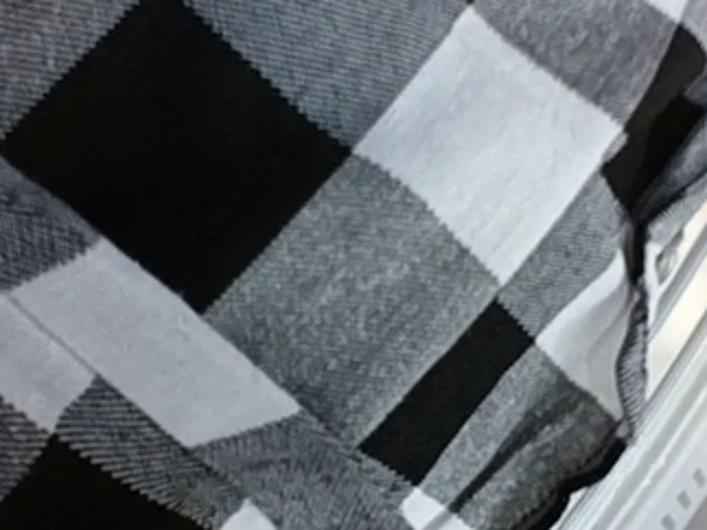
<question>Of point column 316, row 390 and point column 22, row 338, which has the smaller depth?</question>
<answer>Point column 22, row 338</answer>
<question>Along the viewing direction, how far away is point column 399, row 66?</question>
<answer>~0.120m</answer>
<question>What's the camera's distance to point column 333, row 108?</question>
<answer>~0.115m</answer>
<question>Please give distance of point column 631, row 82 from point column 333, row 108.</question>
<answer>~0.064m</answer>
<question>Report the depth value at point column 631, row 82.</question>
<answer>~0.139m</answer>
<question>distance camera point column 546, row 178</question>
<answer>~0.127m</answer>
